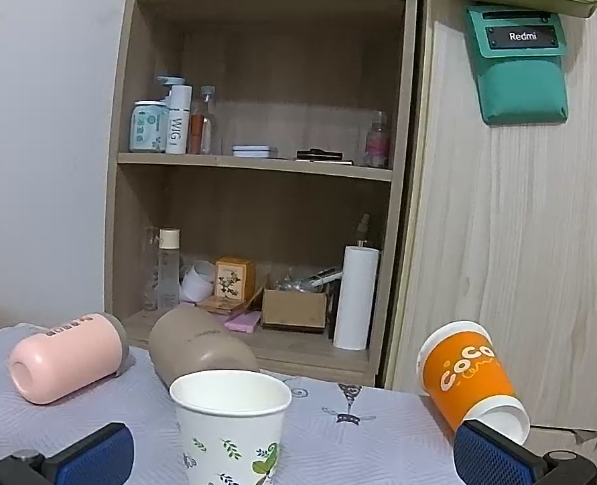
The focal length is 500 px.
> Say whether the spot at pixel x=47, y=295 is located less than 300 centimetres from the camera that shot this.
Yep
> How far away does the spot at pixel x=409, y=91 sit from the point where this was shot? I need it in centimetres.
The camera is 72.8 centimetres from the spot at pixel x=409, y=91.
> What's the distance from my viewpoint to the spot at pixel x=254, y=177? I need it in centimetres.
105.2 centimetres from the camera.
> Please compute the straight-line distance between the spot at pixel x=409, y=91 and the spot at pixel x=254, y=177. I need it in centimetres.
It comes to 42.6 centimetres.
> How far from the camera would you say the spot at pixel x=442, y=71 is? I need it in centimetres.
It's about 65.9 centimetres away.
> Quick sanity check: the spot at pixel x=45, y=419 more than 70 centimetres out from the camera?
Nope
